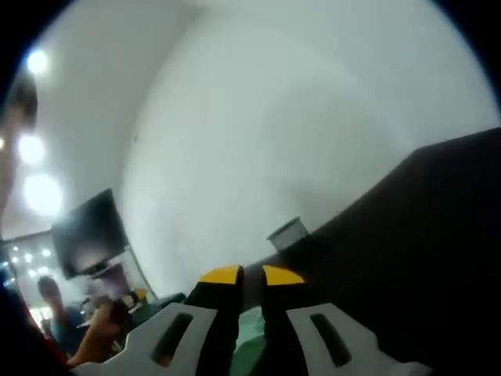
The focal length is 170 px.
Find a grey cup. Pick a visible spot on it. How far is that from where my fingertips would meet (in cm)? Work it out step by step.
Where the fingertips would meet: at (264, 257), depth ≈ 12.8 cm
Grey cup: at (288, 233), depth ≈ 32.7 cm
Forward = object depth - fingertip depth = 32.7 - 12.8 = 19.9 cm
Right of the fingertips ≈ 6.6 cm
Down from the fingertips ≈ 3.4 cm
Distance = sqrt(forward^2 + right^2 + down^2) = sqrt(19.9^2 + 6.6^2 + 3.4^2) = 21.2 cm
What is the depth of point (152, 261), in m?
1.61
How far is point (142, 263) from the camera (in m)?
1.94
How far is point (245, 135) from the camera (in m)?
0.68
